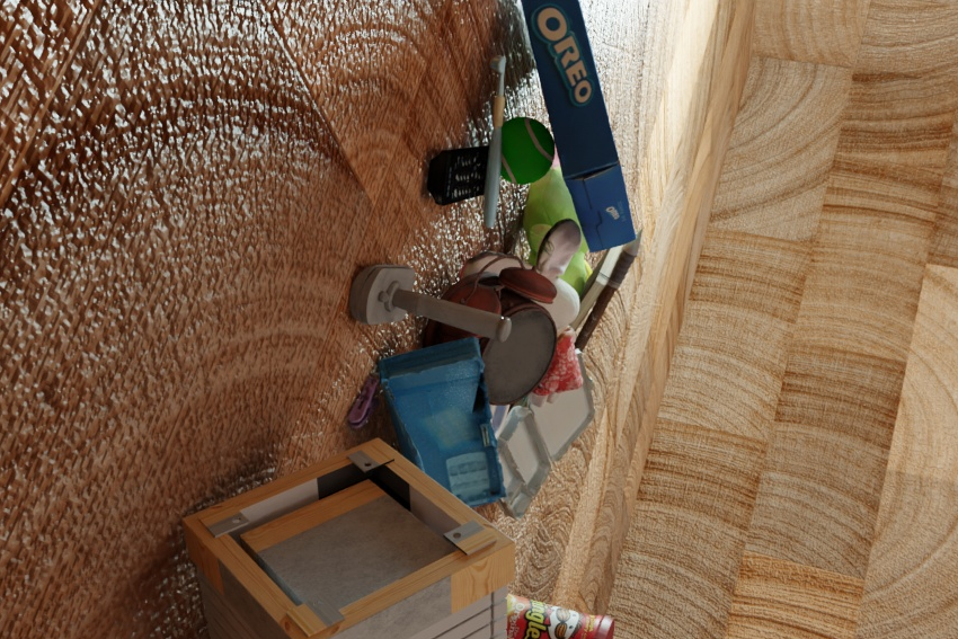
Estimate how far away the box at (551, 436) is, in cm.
125.8
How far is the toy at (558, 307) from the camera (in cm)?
108.4
